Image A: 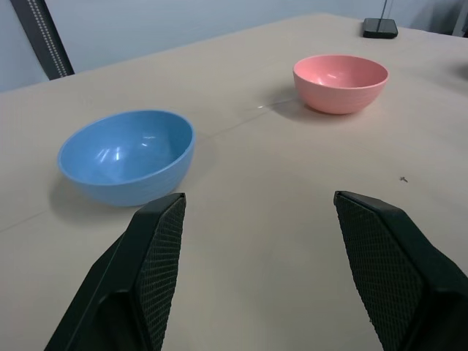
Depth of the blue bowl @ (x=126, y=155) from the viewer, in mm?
336 mm
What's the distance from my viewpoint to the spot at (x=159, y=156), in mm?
336 mm
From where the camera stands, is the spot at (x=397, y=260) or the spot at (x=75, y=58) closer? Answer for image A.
the spot at (x=397, y=260)
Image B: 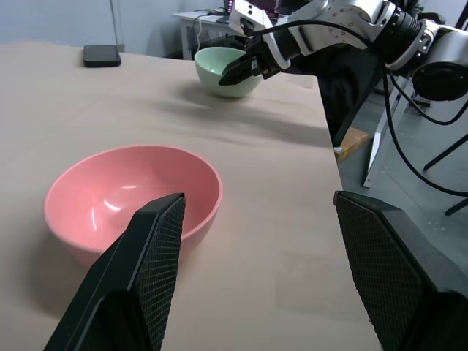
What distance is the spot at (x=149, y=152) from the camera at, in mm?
292 mm
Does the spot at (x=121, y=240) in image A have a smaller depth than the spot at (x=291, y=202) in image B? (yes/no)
yes
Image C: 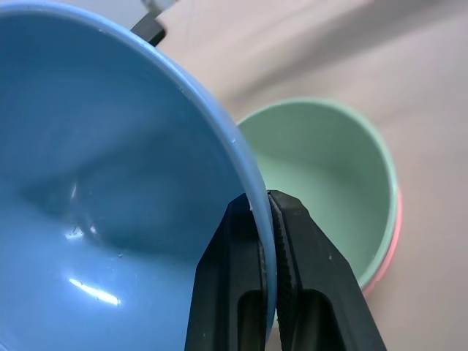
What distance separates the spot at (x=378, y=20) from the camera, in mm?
289 mm
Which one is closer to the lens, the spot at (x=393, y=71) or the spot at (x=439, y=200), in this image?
the spot at (x=439, y=200)
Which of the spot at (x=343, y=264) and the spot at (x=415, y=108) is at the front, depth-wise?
the spot at (x=343, y=264)
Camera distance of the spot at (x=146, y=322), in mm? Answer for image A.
62 mm
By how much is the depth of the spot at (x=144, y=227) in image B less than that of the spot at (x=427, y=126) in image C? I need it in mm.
140 mm
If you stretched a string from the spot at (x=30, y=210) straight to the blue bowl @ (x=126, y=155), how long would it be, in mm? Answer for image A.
114 mm
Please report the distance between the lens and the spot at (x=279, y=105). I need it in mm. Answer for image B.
529 mm
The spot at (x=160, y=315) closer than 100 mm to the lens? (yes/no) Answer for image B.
yes
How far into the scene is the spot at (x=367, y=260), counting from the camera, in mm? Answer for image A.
79 mm
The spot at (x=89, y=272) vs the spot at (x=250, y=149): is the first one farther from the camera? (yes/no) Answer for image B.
no
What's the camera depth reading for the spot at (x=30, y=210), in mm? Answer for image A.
303 mm
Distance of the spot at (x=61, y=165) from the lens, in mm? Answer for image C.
135 mm
